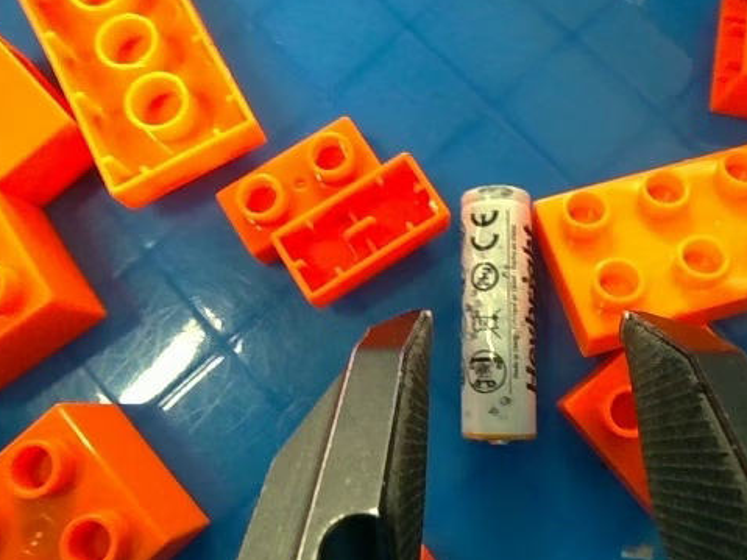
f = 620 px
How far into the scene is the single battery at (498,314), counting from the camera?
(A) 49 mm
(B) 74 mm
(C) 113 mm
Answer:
C
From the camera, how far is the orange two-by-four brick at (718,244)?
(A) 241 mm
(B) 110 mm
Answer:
B
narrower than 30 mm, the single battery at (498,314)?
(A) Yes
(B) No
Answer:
A
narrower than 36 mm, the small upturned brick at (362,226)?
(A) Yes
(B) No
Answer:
A
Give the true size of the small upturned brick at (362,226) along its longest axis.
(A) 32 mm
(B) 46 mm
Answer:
A
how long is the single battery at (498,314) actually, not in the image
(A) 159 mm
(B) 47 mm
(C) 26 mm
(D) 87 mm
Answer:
B
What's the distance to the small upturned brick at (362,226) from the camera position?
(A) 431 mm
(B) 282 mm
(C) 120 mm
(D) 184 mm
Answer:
C
